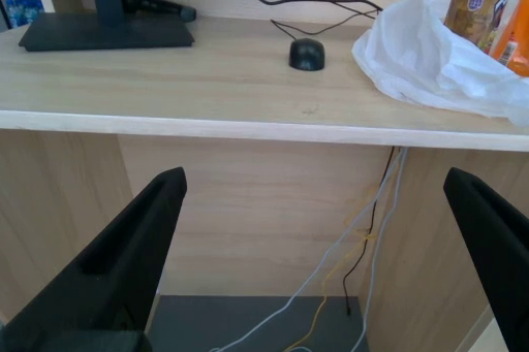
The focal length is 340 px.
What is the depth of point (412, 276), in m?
0.811
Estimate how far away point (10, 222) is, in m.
0.512
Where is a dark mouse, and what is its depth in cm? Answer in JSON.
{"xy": [306, 52], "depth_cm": 45.1}
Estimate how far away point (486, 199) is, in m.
0.114
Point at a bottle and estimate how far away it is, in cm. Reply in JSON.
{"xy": [522, 51], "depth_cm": 43.6}
